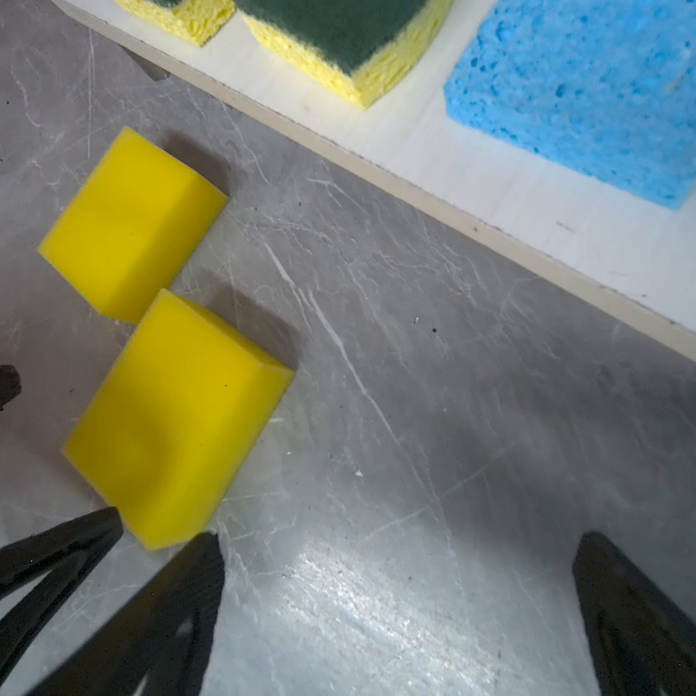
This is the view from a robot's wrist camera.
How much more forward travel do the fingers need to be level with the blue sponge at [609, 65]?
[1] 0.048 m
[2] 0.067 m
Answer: [2]
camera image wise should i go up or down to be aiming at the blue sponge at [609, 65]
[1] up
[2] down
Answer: [1]
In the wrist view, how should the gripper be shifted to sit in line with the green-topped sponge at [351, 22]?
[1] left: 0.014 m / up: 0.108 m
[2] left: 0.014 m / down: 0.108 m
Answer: [1]
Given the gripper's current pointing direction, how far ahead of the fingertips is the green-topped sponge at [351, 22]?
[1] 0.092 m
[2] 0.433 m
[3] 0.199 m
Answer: [1]
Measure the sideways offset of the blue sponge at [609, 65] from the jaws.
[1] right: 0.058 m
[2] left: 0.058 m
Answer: [1]
